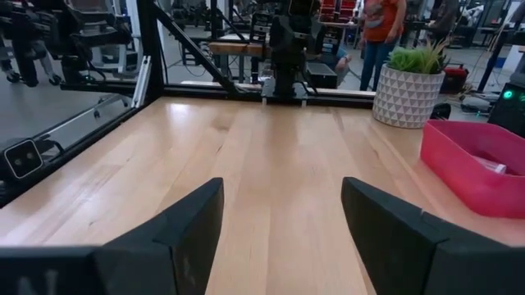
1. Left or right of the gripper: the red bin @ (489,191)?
right
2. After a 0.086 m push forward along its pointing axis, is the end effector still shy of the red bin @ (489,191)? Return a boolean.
true
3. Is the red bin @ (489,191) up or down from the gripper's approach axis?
down
